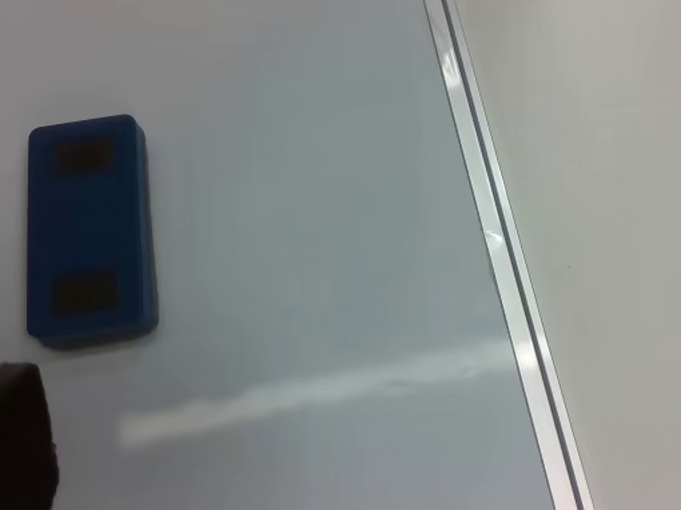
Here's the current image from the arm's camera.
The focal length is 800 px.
The camera depth at the point at (190, 206) is 17 inches.
The camera depth at the point at (345, 482) is 14 inches.
The camera depth at the point at (196, 305) is 16 inches.
The camera depth at the point at (379, 269) is 16 inches.
The camera depth at the point at (381, 184) is 17 inches.
